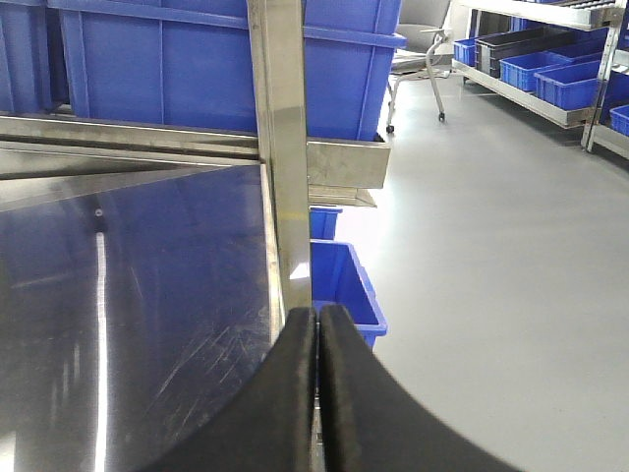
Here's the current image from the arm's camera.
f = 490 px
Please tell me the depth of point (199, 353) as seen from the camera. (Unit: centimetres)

33.4 centimetres.

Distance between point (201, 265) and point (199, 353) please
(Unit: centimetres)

11.2 centimetres.

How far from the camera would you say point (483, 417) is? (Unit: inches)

46.6 inches.

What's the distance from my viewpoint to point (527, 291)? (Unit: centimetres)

163.6 centimetres.

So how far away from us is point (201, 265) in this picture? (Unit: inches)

17.0 inches.

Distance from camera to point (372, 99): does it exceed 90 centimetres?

No.

